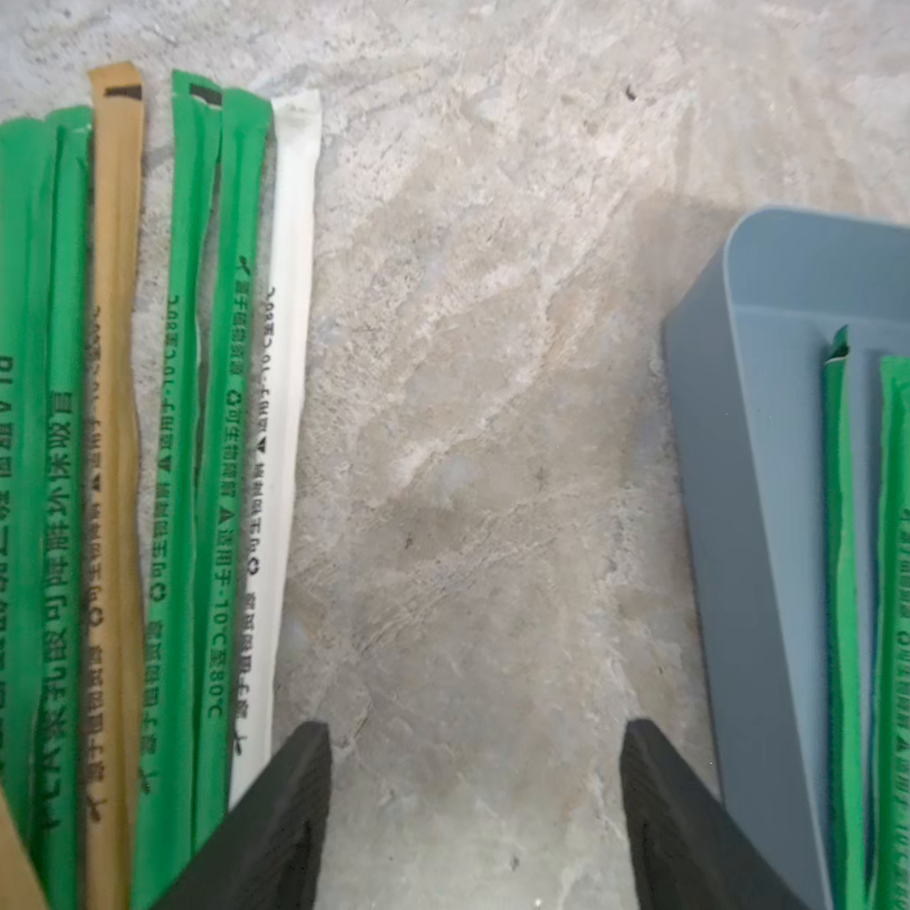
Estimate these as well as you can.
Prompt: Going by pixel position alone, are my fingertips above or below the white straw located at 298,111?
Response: The fingertips appear below the white straw located at 298,111 in the picture.

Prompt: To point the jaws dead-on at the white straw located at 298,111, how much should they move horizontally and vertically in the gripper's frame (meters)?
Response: To center the white straw located at 298,111 on the tool axis, the gripper moves 0.058 meters left and 0.093 meters up.

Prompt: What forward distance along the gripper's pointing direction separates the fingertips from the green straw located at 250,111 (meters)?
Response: The forward distance from the fingertips along the gripper's pointing direction to the green straw located at 250,111 is 0.130 meters.

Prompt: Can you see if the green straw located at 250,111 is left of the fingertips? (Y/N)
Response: Y

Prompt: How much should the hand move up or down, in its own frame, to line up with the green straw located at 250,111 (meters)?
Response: The up/down offset of the green straw located at 250,111 from the tool axis, in the gripper's frame, is 0.093 meters up.

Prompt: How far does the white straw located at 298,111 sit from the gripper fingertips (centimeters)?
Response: Right now, the white straw located at 298,111 is 17.5 centimeters from the gripper tips.

